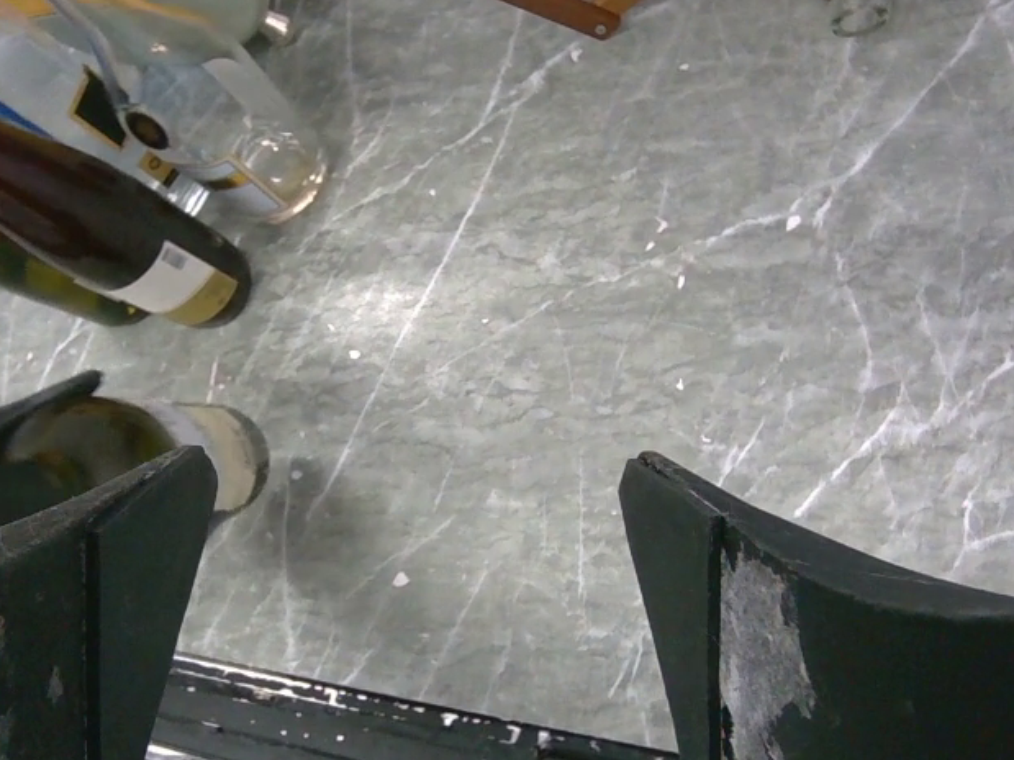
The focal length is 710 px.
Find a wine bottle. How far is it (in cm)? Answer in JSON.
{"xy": [207, 112], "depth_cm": 43.7}
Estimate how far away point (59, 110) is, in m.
0.46
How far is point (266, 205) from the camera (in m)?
0.52
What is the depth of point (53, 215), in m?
0.40
